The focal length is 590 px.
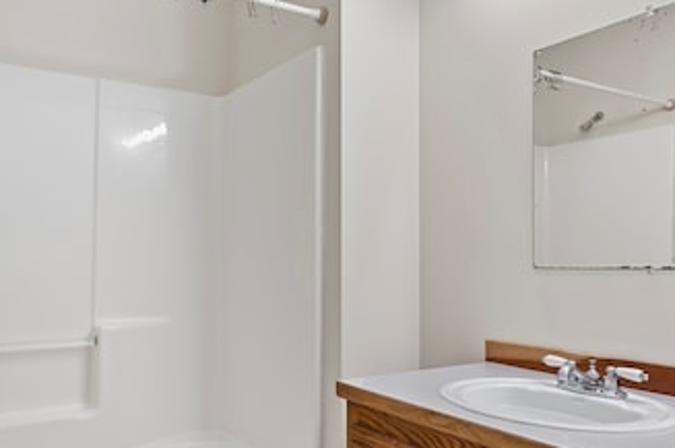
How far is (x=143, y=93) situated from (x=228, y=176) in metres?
0.50

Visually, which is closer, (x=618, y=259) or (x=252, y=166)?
(x=618, y=259)

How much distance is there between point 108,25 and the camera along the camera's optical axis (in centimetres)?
256

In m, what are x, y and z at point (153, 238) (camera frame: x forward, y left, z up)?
(2.52, 0.80, -0.07)

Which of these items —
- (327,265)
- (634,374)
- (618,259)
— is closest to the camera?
(634,374)

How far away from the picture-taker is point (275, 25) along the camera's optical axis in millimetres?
2384

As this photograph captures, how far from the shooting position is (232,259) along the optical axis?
2558mm

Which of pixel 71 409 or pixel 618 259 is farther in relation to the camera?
pixel 71 409

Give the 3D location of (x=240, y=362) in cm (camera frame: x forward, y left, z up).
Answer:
(245, 42, -59)

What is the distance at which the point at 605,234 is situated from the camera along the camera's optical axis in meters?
1.57

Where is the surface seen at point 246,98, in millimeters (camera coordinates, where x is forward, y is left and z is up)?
(2522, 392, 529)

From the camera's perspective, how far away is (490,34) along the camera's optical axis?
1.92 m

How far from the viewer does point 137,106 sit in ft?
8.23

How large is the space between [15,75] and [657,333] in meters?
2.33

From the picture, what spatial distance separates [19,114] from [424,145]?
1546 millimetres

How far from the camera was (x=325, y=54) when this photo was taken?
80.9 inches

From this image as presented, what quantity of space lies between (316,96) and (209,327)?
1.18 m

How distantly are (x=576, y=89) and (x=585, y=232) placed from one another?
0.39 m

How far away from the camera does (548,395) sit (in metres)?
1.45

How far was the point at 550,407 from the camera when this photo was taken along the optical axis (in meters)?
1.45

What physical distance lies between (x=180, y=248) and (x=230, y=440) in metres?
0.86

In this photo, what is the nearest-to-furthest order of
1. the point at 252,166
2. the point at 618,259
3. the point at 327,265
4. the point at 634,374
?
the point at 634,374 → the point at 618,259 → the point at 327,265 → the point at 252,166

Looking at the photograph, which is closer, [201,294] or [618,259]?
[618,259]
